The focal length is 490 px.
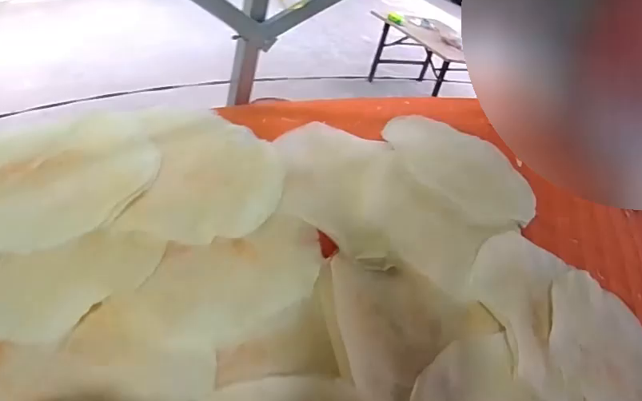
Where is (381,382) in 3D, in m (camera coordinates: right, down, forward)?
(0.087, 0.234, 0.617)

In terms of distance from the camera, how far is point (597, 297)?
968 millimetres

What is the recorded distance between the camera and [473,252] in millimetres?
892

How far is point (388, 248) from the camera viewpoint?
823 millimetres

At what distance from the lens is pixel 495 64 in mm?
914

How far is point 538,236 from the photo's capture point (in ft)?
3.479

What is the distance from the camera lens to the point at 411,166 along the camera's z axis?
1044mm

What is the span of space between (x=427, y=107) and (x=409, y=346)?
33.31 inches

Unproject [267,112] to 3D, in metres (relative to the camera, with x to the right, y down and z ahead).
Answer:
(-0.108, -0.191, 1.053)

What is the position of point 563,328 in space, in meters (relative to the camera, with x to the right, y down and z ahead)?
(0.474, 0.209, 0.837)

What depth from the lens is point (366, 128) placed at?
44.37 inches

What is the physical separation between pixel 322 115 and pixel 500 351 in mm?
645

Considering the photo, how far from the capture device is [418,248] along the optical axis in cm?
84.5

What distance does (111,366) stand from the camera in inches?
19.75
